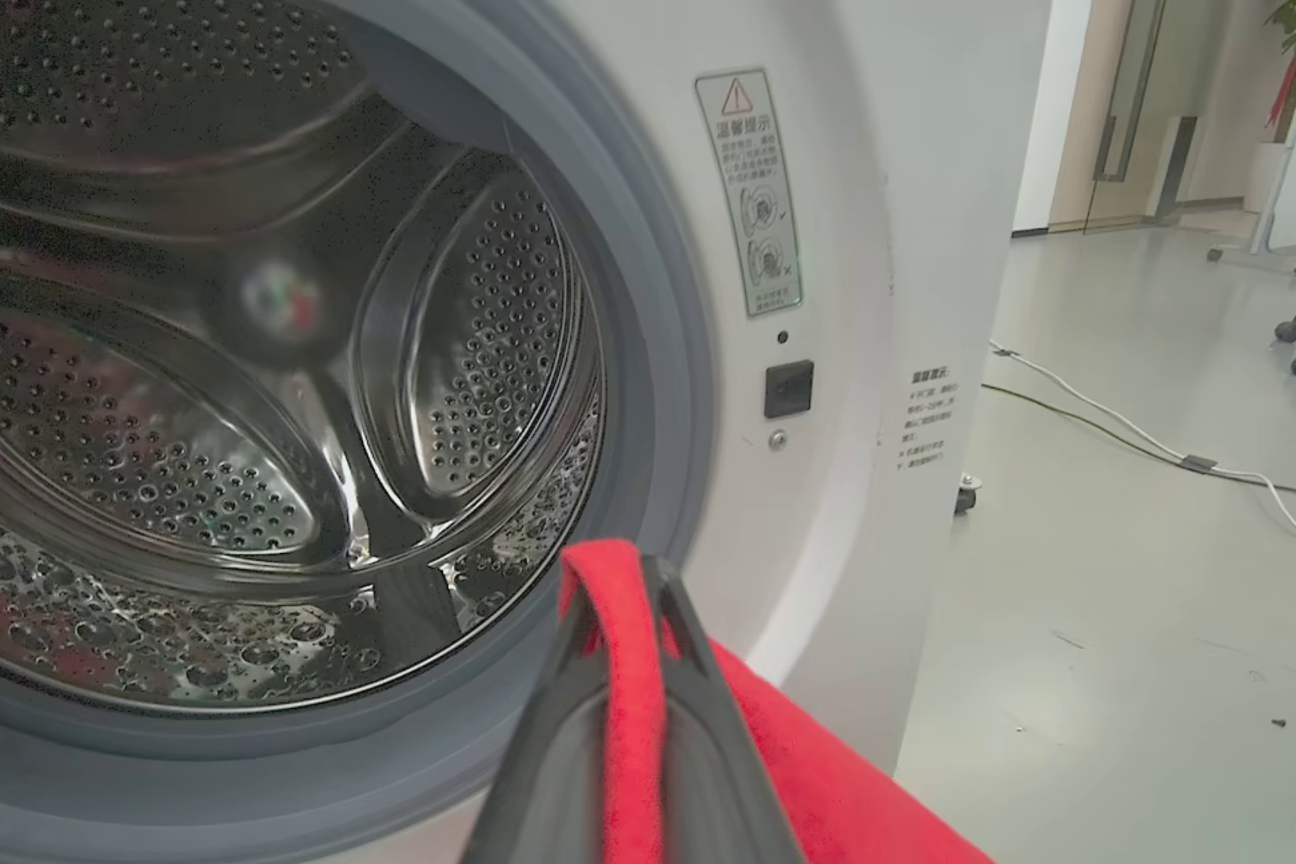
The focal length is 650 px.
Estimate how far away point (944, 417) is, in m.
0.267
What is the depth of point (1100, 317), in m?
1.841
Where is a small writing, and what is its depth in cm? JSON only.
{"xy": [930, 419], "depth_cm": 26.5}
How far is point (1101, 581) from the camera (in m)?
0.846
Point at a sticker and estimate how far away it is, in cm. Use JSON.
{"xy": [756, 190], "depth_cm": 20.0}
